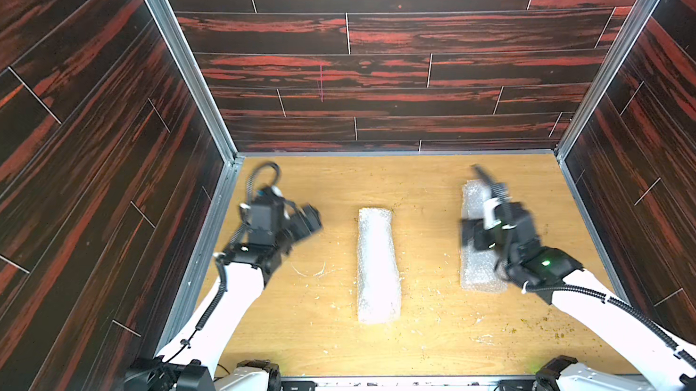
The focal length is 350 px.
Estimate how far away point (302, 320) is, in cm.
86.9
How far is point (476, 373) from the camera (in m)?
0.79
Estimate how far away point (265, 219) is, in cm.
62.7
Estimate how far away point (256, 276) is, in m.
0.55
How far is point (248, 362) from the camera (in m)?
0.68
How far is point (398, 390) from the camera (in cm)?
77.9
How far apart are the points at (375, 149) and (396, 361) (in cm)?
70.5
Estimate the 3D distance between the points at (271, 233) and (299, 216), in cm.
12.4
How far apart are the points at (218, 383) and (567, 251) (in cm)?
91.6
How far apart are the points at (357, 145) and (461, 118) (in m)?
0.37
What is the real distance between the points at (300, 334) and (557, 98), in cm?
101.7
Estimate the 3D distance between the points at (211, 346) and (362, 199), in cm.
69.8
